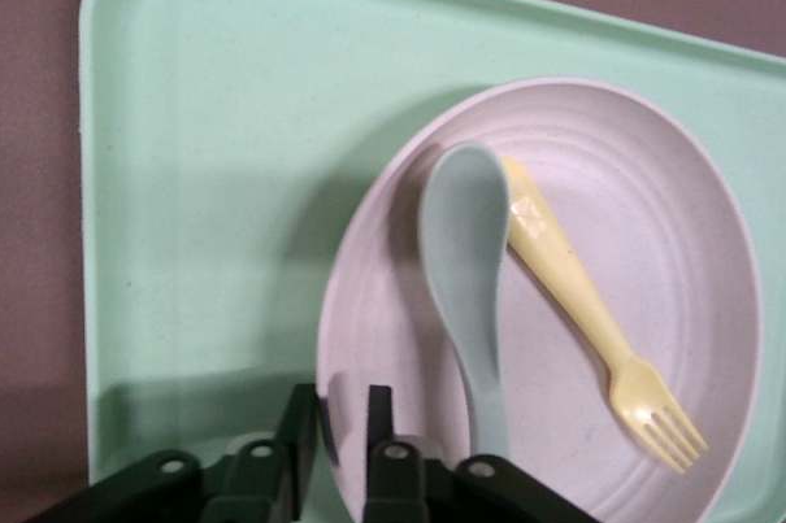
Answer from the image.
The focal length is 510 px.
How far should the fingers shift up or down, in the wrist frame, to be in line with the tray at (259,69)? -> 4.6 inches up relative to the gripper axis.
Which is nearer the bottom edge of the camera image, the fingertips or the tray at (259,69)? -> The fingertips are closer to the bottom edge than the tray at (259,69).
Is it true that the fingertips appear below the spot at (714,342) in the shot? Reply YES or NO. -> YES.
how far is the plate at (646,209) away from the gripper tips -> Looks like 6.1 inches.
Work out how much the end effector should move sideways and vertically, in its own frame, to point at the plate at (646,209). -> In the gripper's own frame, pointing the fingers straight at the plate at (646,209) calls for a shift of 4.9 inches right and 2.9 inches up.
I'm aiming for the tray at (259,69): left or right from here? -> The tray at (259,69)? left.
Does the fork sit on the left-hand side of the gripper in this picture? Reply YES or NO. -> NO.
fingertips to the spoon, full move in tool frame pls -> 1.5 inches right, 2.9 inches up and 0.2 inches forward from the fingertips.
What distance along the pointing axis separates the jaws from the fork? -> It's 1.9 inches.
